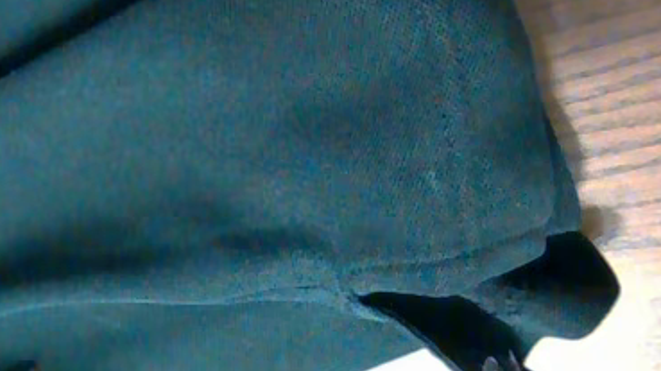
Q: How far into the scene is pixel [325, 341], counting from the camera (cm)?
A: 17.6
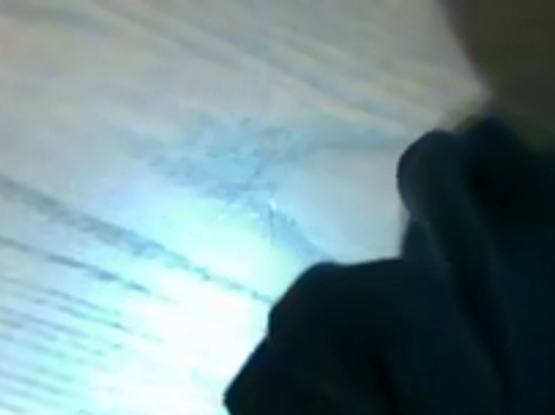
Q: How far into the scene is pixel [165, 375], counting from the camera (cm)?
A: 34.8
